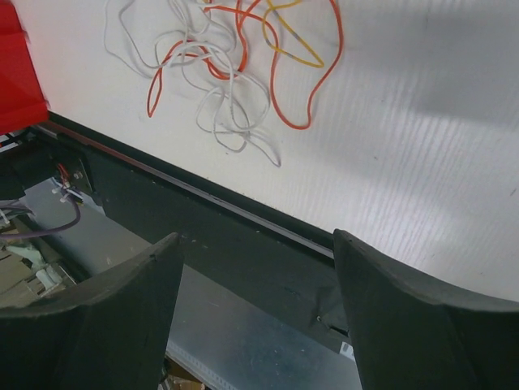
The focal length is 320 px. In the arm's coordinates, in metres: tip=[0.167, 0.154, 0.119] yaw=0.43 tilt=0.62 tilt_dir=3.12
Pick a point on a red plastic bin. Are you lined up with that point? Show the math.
Red plastic bin: pixel (22, 101)
Going straight down, the gripper lands at: (343, 145)
Offset right in the image: about -0.417 m
Offset up in the image: about -0.031 m, after correcting for the viewing angle (in raw pixels, the point is above the landing spot)
Image right, in the arm's axes = (cos(yaw), sin(yaw)) = (cos(0.43), sin(0.43)) = (0.909, 0.417)
Image up, in the arm's axes = (-sin(yaw), cos(yaw)) = (-0.417, 0.909)
Move = offset right * image right + offset up * image up = -0.417 * (0.909, 0.417) + (-0.031) * (-0.417, 0.909) = (-0.366, -0.202) m
Goal = tip + move = (0.167, 0.154) + (-0.366, -0.202) = (-0.199, -0.048) m
Length of the move = sqrt((-0.366)^2 + (-0.202)^2) = 0.418 m
Lined up (within 0.02 m)? 0.418 >= 0.02, so no
